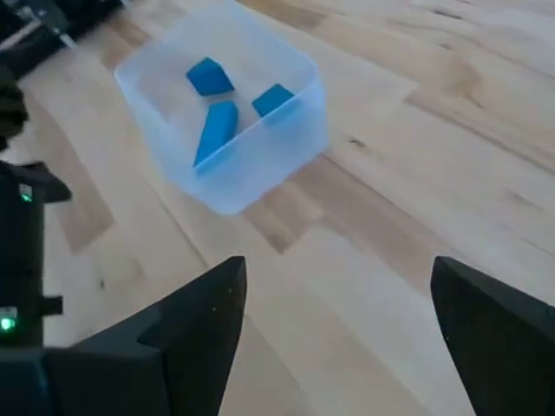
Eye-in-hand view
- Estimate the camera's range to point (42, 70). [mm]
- 607 mm.
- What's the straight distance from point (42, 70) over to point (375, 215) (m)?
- 0.594 m.
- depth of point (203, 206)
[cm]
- 32.3 cm.
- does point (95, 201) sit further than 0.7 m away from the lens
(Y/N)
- N.
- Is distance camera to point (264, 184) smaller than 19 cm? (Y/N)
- N.
